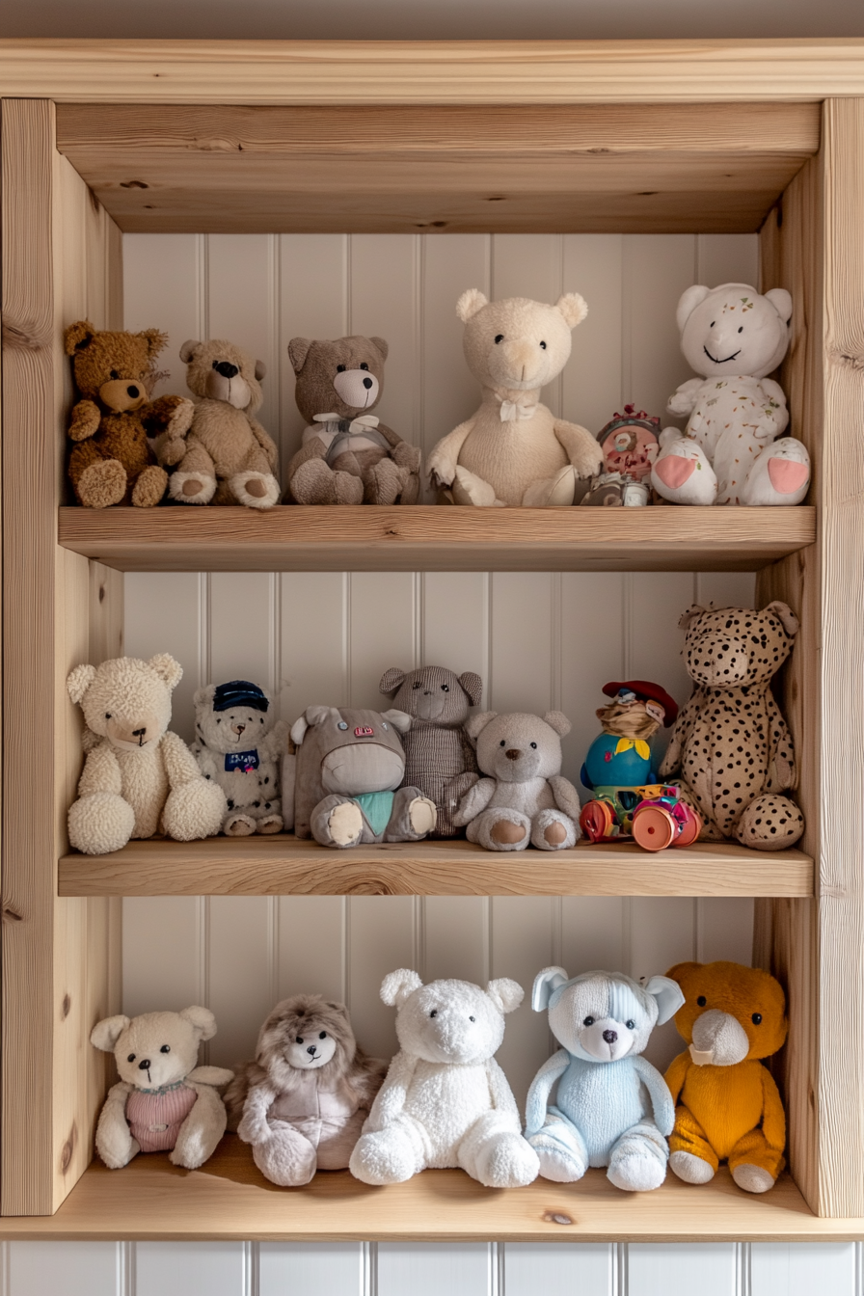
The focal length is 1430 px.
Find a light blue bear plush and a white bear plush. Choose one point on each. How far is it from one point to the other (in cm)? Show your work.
Light blue bear plush: at (603, 1080), depth ≈ 157.8 cm
White bear plush: at (732, 403), depth ≈ 158.7 cm
Gap in the image plane ≈ 76.1 cm
Depth gap = 158.7 - 157.8 = 0.9 cm
Total distance = √(gap in the image plane² + depth gap²) = √(76.1² + 0.9²) = 76.1 cm
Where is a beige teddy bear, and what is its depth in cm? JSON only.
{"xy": [514, 407], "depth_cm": 159.1}
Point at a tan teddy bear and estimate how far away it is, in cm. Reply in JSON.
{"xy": [136, 760], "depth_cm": 158.3}
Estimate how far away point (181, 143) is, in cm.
147.5
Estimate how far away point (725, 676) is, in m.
1.57
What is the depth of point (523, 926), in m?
1.71
